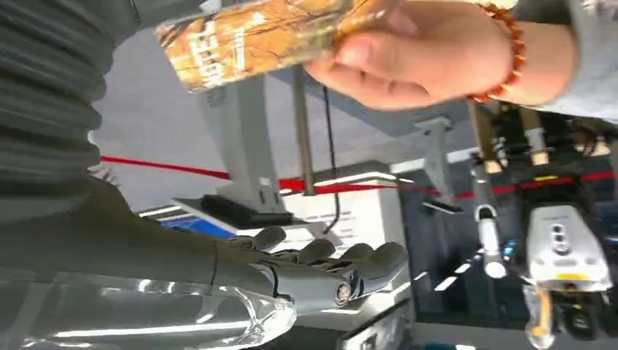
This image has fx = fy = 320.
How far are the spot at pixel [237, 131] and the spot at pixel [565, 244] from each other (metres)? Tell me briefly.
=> 1.53 meters
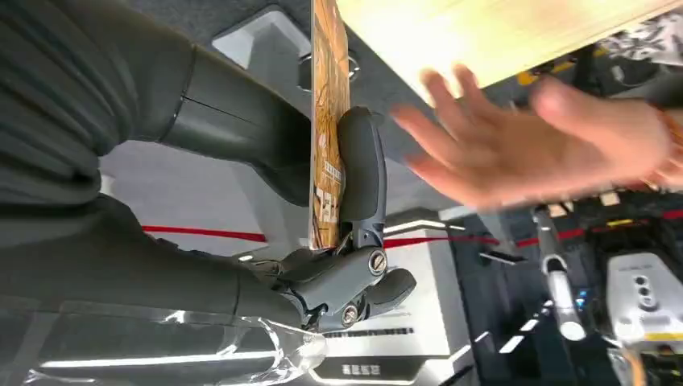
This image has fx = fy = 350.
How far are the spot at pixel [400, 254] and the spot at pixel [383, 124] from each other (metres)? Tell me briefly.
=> 3.38 meters
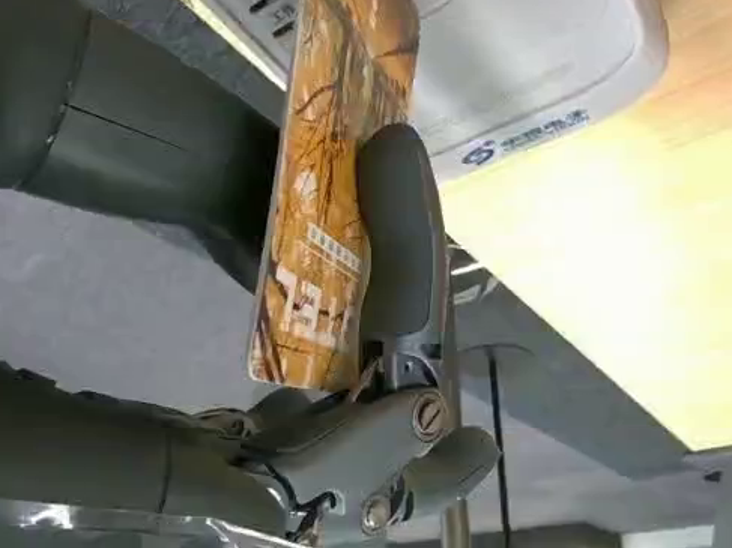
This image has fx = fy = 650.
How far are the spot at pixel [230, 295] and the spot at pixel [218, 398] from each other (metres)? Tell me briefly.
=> 0.83 meters
